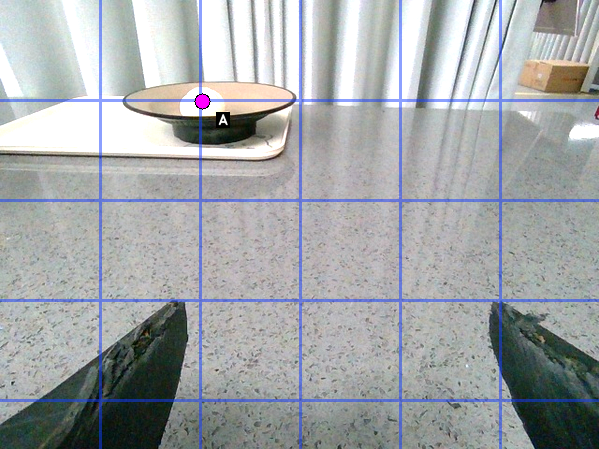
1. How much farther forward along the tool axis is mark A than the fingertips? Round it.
around 40 cm
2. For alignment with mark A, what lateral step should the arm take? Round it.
13 cm to the left
